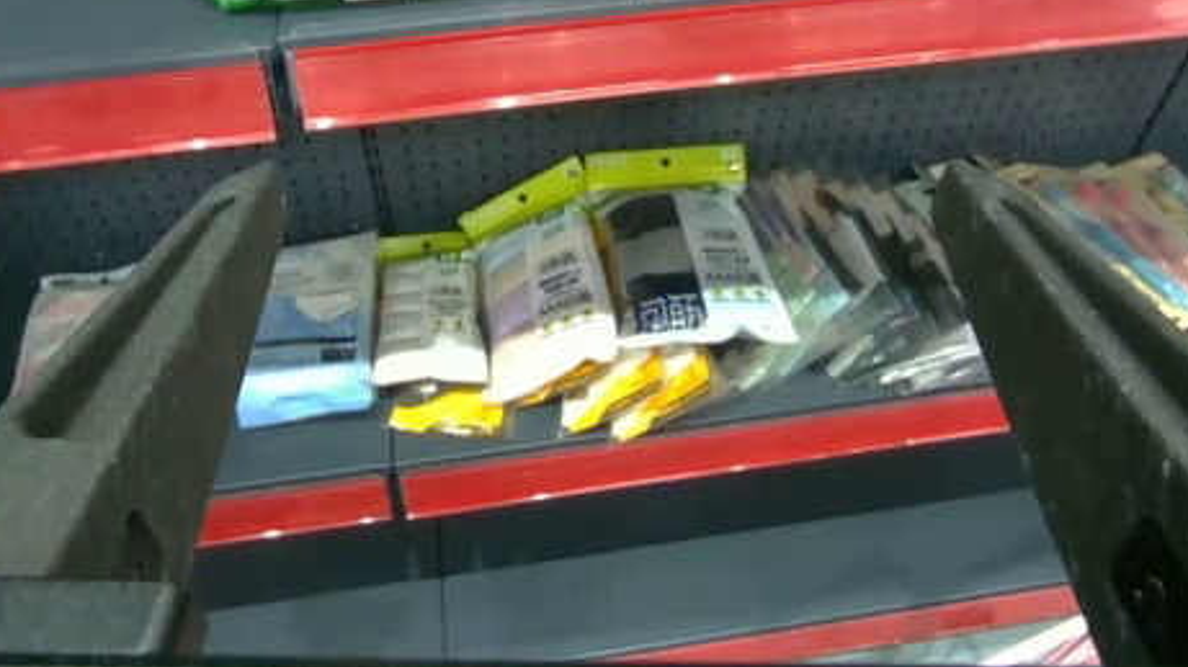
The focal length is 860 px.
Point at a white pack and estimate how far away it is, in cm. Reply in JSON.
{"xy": [431, 348], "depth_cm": 74.1}
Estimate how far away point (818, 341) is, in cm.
72.6
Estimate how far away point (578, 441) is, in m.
0.71
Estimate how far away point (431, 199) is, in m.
0.85
